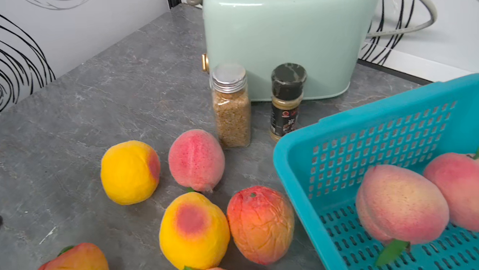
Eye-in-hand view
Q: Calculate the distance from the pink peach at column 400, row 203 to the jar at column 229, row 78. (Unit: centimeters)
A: 20.6
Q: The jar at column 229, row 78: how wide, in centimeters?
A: 4.8
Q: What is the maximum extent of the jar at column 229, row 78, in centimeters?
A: 11.5
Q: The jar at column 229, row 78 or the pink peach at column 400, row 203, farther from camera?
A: jar
